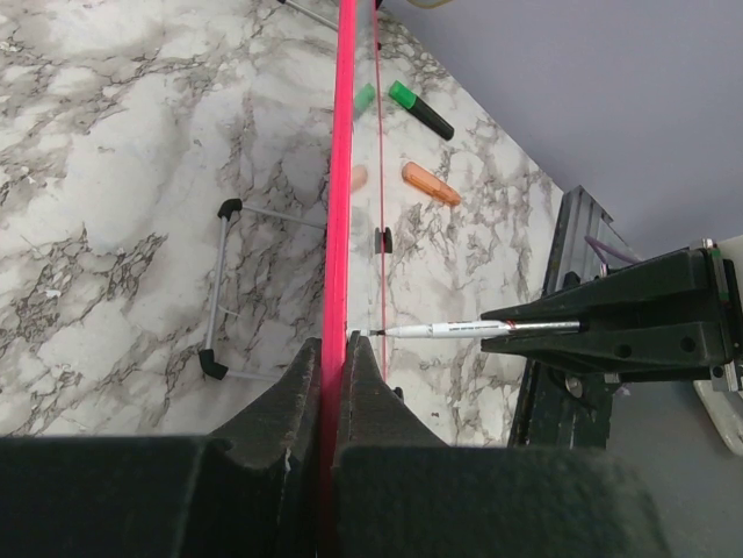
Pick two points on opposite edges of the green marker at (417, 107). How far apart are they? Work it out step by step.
Real size: about 10.5 cm
Opposite edges: (391, 86), (452, 136)
Apparent size = sqrt((452 - 391)^2 + (136 - 86)^2) = 79 px
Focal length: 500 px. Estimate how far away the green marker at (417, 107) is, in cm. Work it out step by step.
Depth = focal length * real size / apparent size = 500 * 10.5 / 79 = 66.5 cm
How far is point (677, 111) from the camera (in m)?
0.71
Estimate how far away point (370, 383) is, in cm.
10.5
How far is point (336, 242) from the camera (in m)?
0.13
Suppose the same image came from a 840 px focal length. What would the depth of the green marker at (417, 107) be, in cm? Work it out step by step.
Depth = focal length * real size / apparent size = 840 * 10.5 / 79 = 111.6 cm
